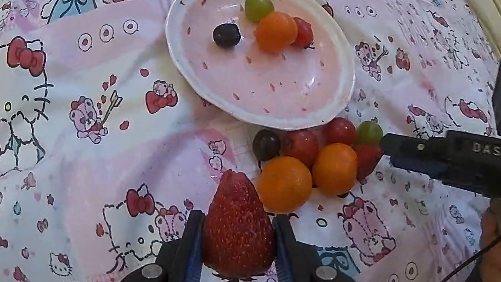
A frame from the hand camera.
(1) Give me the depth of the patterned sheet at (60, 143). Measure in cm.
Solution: 18.2
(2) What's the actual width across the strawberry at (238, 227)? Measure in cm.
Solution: 2.7
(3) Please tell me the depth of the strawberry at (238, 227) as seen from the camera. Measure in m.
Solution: 0.099
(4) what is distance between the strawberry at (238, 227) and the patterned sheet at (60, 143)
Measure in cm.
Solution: 16.8
